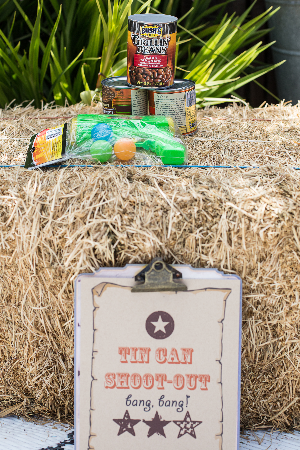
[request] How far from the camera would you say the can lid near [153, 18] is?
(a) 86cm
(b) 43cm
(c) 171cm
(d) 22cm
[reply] a
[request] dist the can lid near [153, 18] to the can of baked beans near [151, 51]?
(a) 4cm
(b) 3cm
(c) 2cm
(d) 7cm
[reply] d
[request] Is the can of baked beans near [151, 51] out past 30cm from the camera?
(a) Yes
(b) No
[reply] a
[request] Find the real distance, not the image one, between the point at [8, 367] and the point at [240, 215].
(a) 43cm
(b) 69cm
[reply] a
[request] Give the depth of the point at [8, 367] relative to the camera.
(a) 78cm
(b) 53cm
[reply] a
